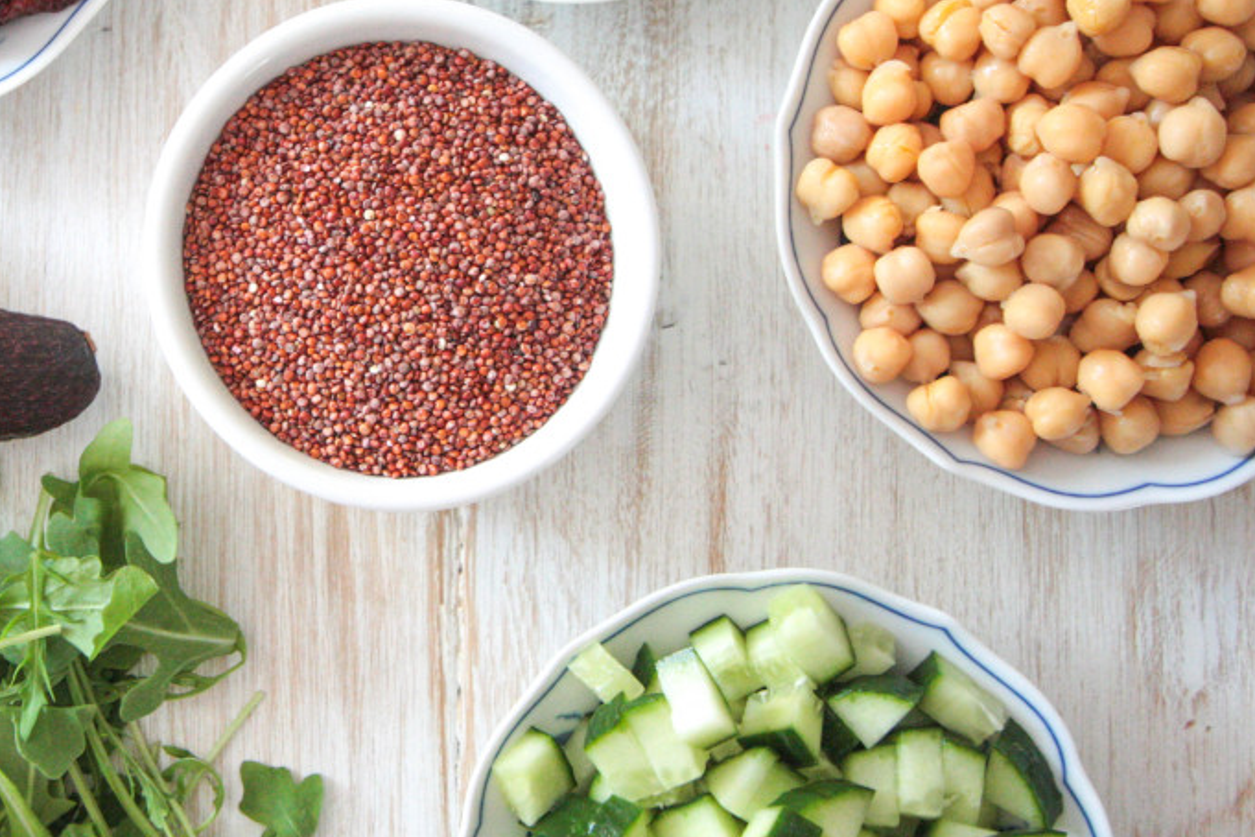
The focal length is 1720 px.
3D distance between point (491,271) and point (959,341):
4 inches.
point (959,341) camera depth:
13 inches.
the bowl of red quinoa seen at (400,255) distance from viewpoint:
13 inches.
point (491,271) z distance from camera:
13 inches.
